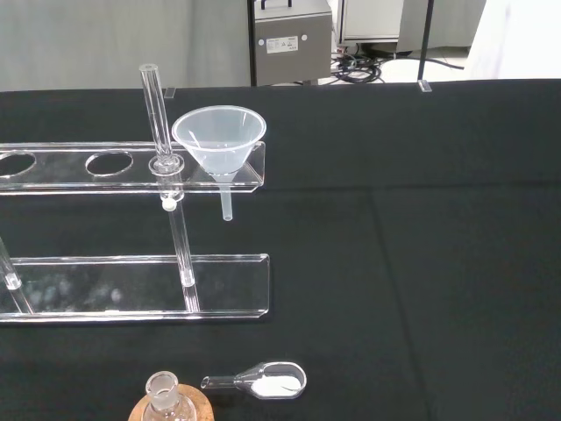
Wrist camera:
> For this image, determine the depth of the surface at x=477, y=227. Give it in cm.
73.9 cm from the camera.
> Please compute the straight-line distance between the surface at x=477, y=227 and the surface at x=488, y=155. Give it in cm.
Approximately 18.6 cm.
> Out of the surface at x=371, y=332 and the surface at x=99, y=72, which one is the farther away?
The surface at x=99, y=72 is the more distant one.
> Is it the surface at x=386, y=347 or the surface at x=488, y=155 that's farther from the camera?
The surface at x=488, y=155, I'd say.
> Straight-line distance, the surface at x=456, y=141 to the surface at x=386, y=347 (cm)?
I get 45.1 cm.
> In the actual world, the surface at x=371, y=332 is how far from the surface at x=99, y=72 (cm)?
Around 132.6 cm, point to point.
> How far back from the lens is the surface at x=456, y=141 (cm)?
90.4 cm or so.
